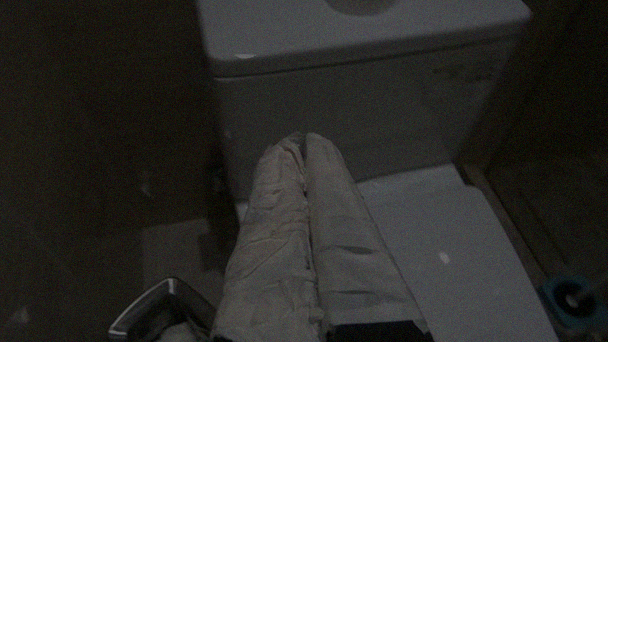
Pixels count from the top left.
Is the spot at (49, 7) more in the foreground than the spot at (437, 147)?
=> Yes.
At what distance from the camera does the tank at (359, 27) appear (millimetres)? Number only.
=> 576
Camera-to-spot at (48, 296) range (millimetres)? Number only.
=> 562
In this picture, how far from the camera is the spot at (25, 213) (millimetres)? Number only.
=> 532
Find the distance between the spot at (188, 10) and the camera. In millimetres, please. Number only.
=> 727
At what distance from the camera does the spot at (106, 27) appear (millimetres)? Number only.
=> 707
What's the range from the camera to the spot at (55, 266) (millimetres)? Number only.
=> 602
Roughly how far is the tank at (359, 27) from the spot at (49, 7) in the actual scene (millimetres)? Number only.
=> 474
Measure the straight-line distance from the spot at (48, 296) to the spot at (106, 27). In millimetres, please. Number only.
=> 434
